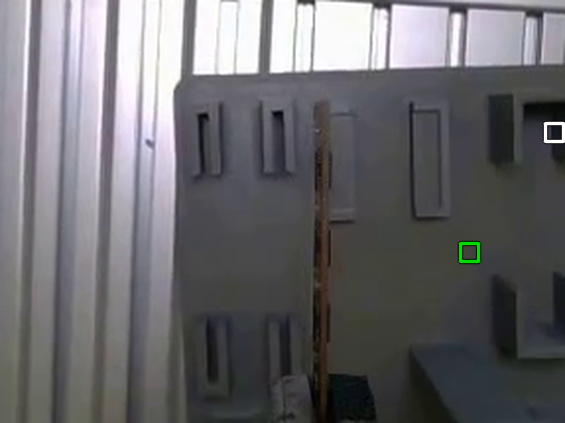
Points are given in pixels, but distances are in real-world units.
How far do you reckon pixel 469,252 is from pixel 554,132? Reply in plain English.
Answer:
The Euclidean distance from pixel 469,252 to pixel 554,132 measures 2.9 inches.
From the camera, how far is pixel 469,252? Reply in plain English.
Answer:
From where the picture was taken, pixel 469,252 is about 15.9 inches away.
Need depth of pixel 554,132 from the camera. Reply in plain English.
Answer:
Looking through the camera, pixel 554,132 is about 15.6 inches away.
